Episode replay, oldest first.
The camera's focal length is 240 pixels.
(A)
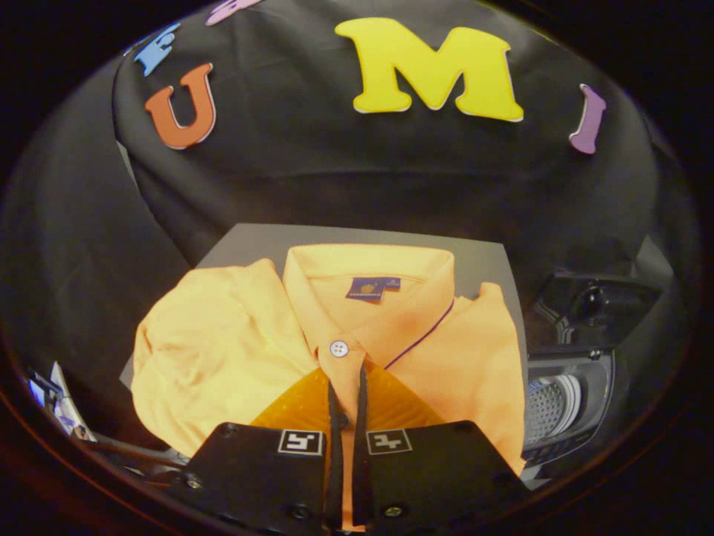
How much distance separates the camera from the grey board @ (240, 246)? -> 12.4 inches.
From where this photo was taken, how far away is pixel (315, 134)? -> 18.5 inches.
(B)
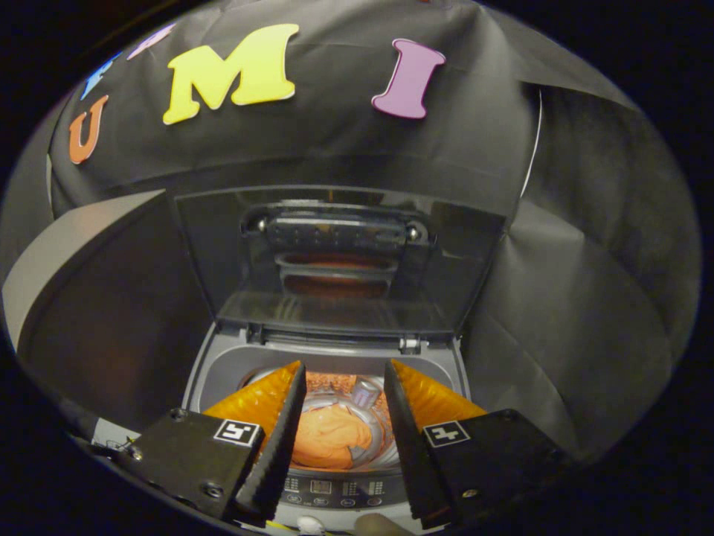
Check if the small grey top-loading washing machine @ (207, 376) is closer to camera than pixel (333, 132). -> Yes.
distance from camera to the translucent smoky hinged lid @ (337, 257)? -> 9.3 inches.
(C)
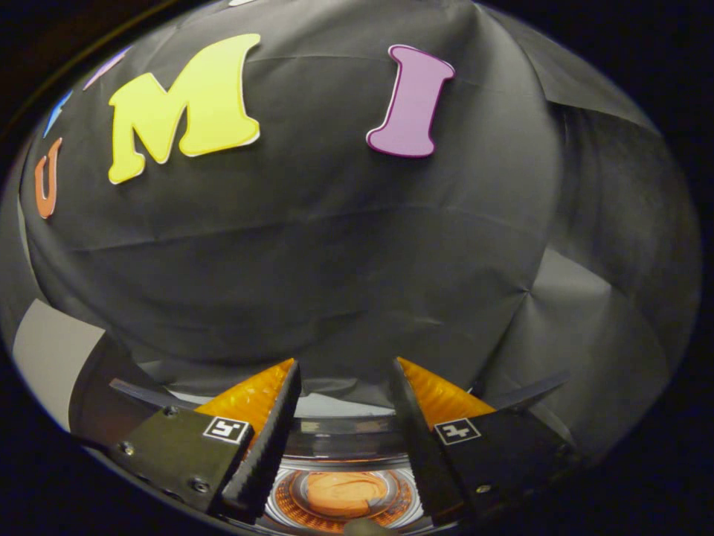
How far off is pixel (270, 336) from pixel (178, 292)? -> 10.2 inches.
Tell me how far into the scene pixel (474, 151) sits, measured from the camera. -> 14.4 inches.
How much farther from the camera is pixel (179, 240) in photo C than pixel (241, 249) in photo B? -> 6.6 inches.
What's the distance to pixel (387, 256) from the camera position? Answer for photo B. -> 9.3 inches.
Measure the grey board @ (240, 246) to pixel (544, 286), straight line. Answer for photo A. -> 36.0 inches.
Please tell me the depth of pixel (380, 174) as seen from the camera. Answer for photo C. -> 15.7 inches.
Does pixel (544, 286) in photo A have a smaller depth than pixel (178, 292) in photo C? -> No.
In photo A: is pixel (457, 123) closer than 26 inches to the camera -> Yes.
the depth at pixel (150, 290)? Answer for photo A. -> 25.3 inches.
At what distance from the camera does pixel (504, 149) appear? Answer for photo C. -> 13.6 inches.
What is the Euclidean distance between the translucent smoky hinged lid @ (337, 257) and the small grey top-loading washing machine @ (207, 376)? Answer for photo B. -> 9.8 inches.
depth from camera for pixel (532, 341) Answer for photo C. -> 16.6 inches.
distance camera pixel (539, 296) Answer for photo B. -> 17.6 inches.
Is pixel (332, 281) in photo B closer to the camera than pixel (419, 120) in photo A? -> Yes.
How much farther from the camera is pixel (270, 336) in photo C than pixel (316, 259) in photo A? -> 11.4 inches.
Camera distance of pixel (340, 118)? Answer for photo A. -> 17.0 inches.
